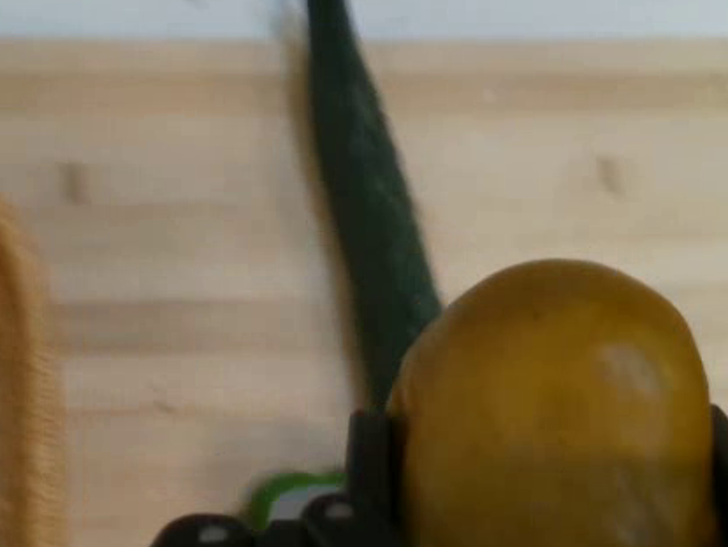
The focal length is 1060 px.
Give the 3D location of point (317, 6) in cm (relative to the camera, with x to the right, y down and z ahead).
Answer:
(-2.1, -12.2, 48.5)

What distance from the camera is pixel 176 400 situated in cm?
43.1

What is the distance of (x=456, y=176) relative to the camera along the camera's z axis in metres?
0.494

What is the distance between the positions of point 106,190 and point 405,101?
14.7 centimetres

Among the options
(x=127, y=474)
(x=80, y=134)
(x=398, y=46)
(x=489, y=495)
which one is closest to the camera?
(x=489, y=495)

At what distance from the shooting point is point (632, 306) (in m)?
0.166

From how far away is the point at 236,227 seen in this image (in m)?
0.468

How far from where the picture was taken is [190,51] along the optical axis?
508 mm

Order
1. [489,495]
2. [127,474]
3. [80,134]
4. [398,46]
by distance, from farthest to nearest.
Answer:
[398,46], [80,134], [127,474], [489,495]

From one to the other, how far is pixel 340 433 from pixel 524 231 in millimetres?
129

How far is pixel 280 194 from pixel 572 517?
1.119ft

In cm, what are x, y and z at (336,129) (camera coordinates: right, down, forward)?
(-1.2, -6.3, 46.3)

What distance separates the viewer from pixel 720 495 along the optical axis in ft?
0.523

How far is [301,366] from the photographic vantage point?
44.4 centimetres

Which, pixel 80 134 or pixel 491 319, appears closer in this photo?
pixel 491 319

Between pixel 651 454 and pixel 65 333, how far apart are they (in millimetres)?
328

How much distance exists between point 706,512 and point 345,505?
0.183 ft

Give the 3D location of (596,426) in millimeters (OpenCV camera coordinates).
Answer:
(33, 22, 154)

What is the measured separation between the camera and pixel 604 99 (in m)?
0.525

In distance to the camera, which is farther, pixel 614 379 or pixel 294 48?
pixel 294 48

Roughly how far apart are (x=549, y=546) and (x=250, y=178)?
0.348m

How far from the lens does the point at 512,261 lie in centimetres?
47.8

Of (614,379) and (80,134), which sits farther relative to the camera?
(80,134)
